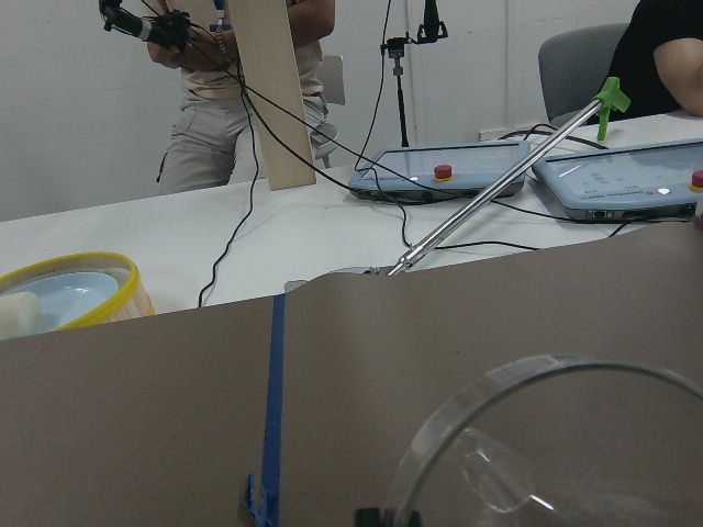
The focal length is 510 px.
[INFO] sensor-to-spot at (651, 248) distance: 41.4 cm
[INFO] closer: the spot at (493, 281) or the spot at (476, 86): the spot at (493, 281)
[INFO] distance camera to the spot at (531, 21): 204.1 cm
